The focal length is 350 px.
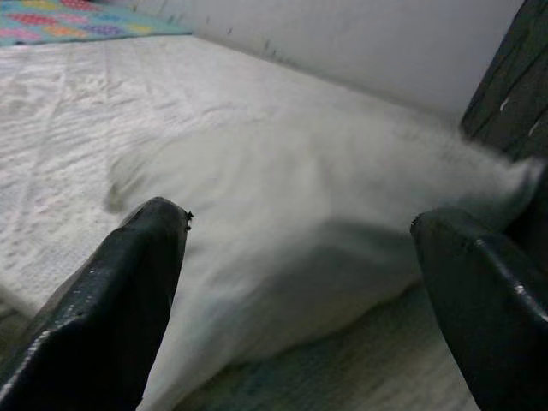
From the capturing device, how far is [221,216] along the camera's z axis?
280 millimetres

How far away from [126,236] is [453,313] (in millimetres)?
76

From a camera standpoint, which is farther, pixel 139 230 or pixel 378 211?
pixel 378 211

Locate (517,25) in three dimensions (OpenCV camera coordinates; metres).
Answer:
(0.693, -0.504, 0.983)

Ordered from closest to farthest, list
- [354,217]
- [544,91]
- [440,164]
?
[354,217], [440,164], [544,91]

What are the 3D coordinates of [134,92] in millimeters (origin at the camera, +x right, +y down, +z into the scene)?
(-329, -262, 825)

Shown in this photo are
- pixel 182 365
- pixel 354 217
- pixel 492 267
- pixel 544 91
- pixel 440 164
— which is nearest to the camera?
pixel 492 267

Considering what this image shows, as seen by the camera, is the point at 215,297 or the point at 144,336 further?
the point at 215,297

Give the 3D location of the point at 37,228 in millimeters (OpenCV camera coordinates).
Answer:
(-277, 30, 408)

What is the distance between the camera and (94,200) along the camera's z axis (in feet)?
1.545

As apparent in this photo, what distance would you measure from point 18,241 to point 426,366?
46.2 centimetres

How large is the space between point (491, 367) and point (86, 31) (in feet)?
4.769

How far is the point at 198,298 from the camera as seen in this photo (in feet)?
0.766

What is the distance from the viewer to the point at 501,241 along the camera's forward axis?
2.86 inches

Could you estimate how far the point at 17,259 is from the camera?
36.8 cm

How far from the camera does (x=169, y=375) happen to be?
8.62 inches

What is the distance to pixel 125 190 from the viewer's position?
377mm

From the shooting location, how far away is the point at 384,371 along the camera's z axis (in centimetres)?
34.6

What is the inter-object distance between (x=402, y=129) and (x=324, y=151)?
182mm

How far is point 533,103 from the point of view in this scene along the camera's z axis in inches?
25.65

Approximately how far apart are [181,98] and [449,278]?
0.866 metres

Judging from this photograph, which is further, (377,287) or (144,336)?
(377,287)

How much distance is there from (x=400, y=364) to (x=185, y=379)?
0.238 m
